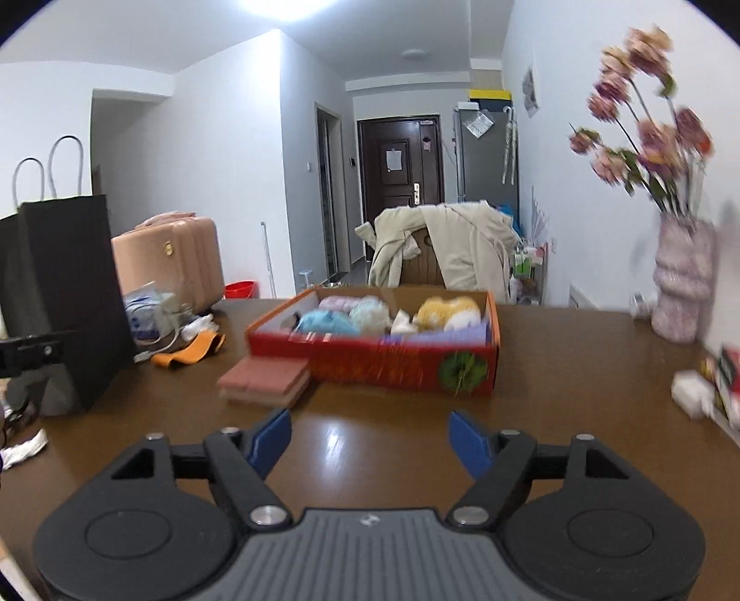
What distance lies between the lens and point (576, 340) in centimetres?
51.4

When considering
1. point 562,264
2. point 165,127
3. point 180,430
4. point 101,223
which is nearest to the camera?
point 180,430

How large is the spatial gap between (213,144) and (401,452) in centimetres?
337.4

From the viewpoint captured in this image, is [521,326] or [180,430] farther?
[521,326]

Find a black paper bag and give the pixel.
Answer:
(65, 296)

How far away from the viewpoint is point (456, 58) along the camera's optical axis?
2.951 meters

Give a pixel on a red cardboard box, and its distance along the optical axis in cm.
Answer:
(379, 365), 41.3 cm

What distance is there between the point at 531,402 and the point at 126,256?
2.901ft

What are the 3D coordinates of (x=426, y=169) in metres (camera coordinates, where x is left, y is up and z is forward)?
(-0.742, 2.267, 4.354)

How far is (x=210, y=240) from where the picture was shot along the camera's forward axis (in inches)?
29.06

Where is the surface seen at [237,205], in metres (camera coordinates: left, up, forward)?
(1.251, 1.181, 2.849)

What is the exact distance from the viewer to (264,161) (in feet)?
8.643

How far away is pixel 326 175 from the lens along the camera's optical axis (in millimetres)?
3727

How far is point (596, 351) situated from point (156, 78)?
4.094m

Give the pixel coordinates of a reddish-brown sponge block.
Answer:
(264,379)

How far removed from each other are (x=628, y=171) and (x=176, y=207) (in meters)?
3.709

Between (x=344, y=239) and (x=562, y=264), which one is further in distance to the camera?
(x=344, y=239)

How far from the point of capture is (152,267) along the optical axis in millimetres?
665

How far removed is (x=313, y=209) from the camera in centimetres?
334.3

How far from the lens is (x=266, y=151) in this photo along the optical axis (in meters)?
2.590
